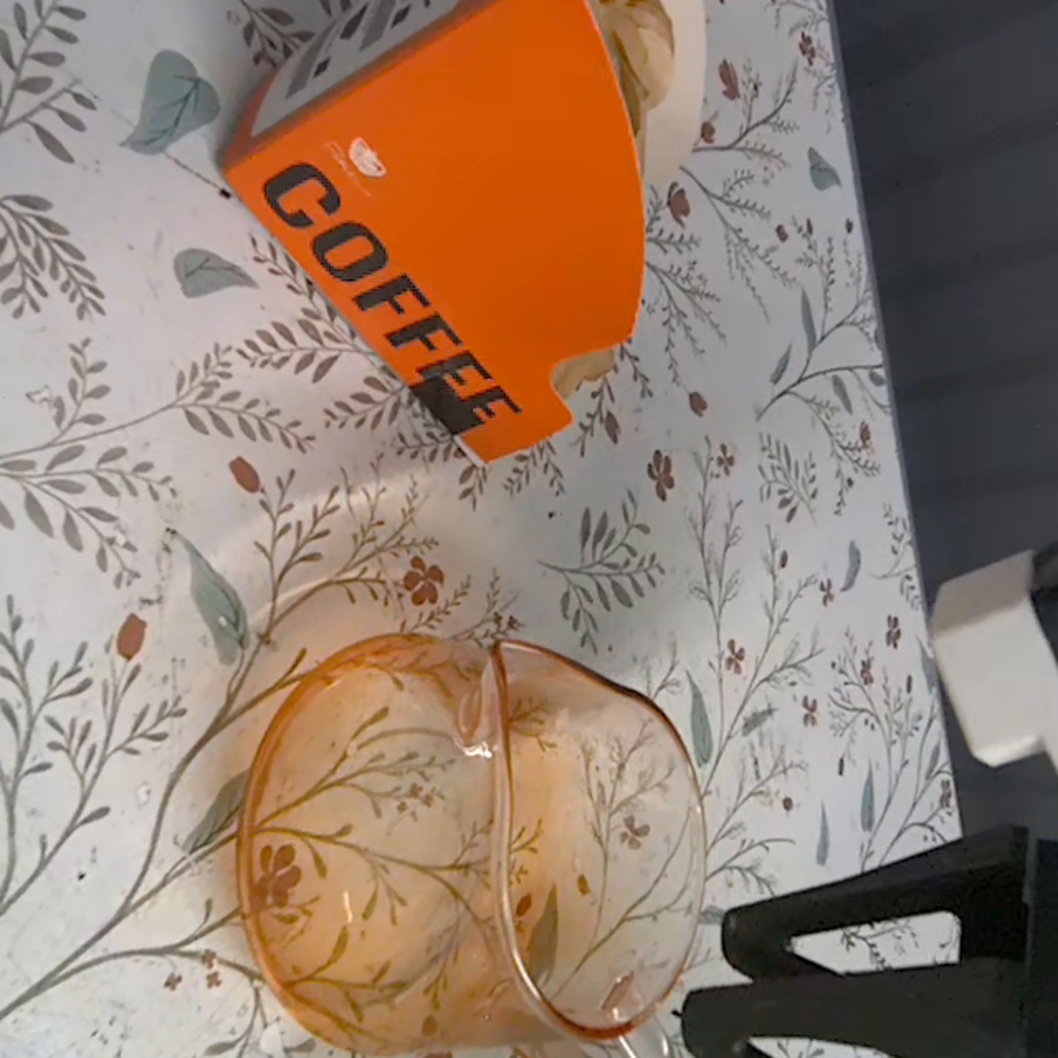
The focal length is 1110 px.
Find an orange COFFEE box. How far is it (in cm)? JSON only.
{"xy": [450, 151], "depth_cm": 25.6}
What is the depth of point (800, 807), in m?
0.48
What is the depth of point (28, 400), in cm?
24.7
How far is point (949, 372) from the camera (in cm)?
63.7
